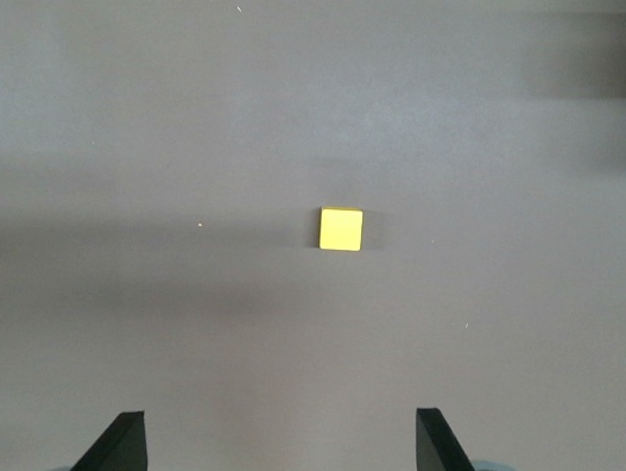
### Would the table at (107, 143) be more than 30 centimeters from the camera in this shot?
yes

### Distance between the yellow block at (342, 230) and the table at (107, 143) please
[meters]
0.324 meters

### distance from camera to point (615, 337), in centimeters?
62.8 centimeters

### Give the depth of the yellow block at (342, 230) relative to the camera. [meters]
0.565 meters

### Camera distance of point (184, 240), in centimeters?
61.5 centimeters

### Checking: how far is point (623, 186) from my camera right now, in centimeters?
59.4 centimeters

